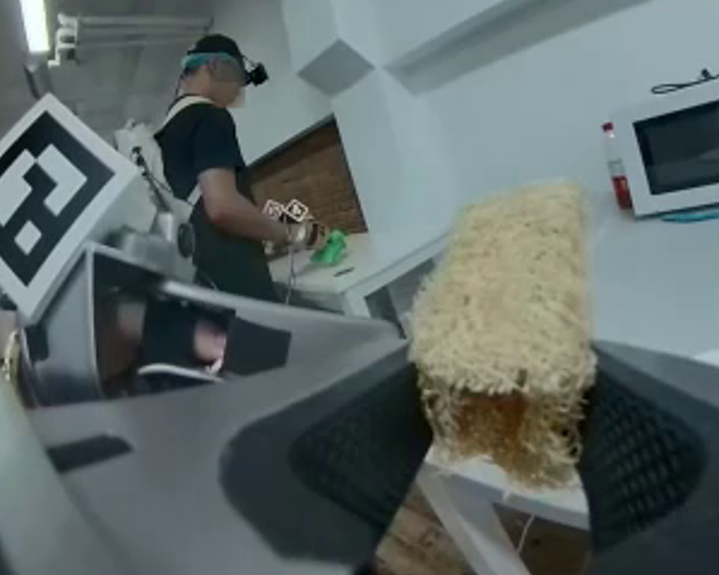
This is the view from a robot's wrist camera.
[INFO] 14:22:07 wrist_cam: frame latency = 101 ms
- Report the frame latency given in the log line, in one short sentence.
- The frame latency is 101 ms.
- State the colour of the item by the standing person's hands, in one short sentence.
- It is bright green.
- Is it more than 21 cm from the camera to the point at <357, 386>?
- no
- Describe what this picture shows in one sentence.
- A gripper holds a pale, stringy block in a room with white tables, while a person in a cap and apron works in the background.
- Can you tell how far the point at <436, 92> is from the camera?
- roughly 139 cm
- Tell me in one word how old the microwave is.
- Unknown
